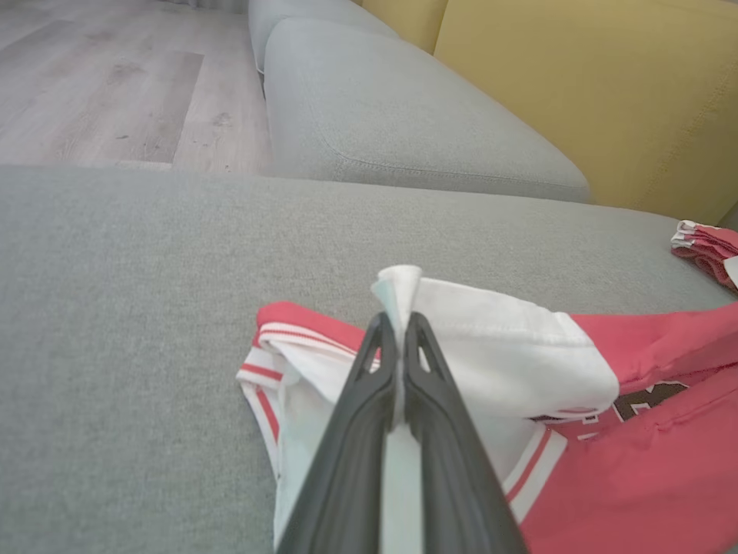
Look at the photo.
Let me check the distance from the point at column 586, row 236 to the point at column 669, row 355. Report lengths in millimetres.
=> 213 mm
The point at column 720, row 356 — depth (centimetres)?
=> 24.1 cm
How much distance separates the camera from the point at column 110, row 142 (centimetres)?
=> 110.4 cm
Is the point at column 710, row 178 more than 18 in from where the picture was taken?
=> yes
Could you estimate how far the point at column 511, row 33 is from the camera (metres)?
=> 1.017 m
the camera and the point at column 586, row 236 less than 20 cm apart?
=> no
